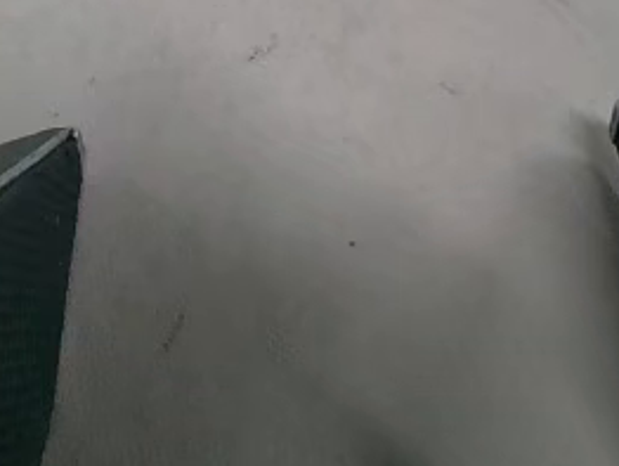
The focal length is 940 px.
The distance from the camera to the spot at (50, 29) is 4.7 inches.
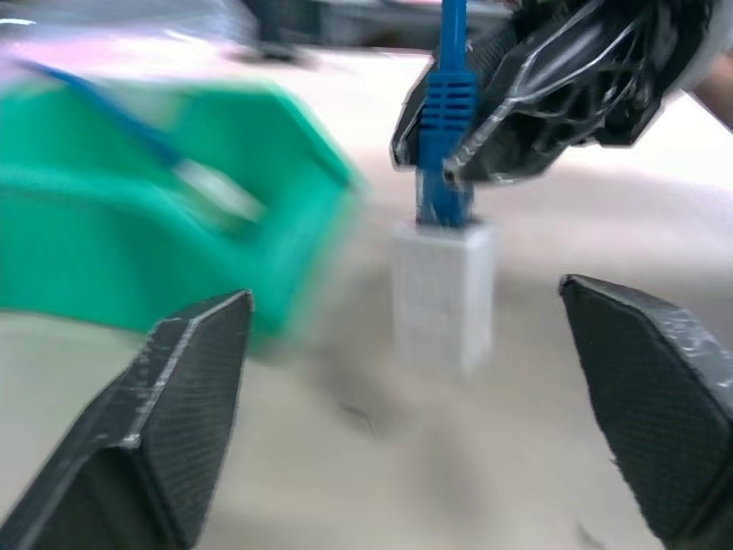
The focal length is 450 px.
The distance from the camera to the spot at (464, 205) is 4.6 inches.
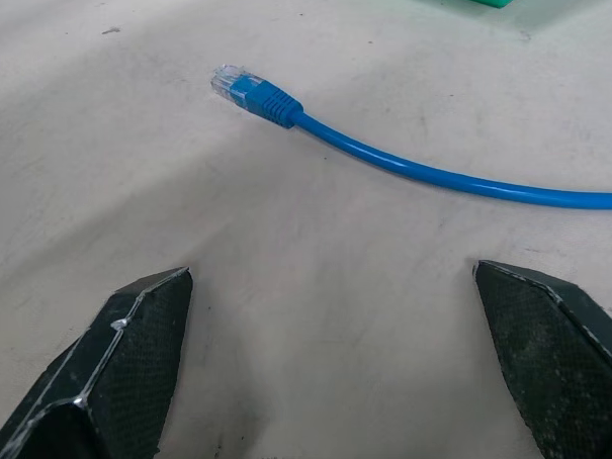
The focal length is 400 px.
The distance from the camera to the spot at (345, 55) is 6.5 inches.
